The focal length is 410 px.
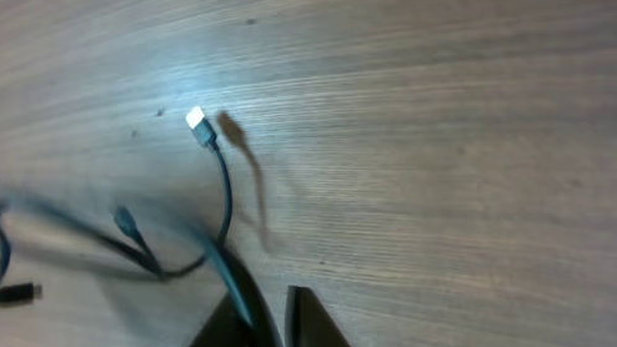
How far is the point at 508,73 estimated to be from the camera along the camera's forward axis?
0.254 m

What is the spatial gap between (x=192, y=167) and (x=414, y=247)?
193 mm

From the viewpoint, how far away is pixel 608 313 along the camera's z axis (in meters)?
0.245

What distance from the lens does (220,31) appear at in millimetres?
329

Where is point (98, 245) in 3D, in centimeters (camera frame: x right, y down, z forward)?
(-21.7, 7.4, 40.2)

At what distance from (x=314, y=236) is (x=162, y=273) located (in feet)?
0.522

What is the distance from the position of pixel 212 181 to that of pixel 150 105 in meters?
0.098

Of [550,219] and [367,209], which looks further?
[367,209]

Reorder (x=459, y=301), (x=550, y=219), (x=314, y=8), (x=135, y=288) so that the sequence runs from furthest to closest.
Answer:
(x=135, y=288) → (x=314, y=8) → (x=459, y=301) → (x=550, y=219)

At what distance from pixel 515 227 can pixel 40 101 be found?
47.0 cm

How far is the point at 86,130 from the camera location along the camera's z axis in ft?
1.307

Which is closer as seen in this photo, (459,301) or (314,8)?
(459,301)

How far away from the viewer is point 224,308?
0.079 m

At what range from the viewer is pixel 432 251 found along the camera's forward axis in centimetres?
27.9

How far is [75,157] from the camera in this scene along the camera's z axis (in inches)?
16.01

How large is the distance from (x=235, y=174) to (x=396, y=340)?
17.3cm

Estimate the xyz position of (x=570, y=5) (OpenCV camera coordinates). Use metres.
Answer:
(0.149, -0.096, 0.240)

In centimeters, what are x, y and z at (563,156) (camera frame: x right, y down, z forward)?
(14.8, -1.0, 24.7)

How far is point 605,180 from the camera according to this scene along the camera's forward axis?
0.790 feet

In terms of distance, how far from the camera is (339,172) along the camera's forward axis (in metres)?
0.299

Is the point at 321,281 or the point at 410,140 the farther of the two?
the point at 321,281

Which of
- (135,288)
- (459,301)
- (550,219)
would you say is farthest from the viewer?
(135,288)

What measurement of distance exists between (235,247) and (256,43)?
0.169 meters
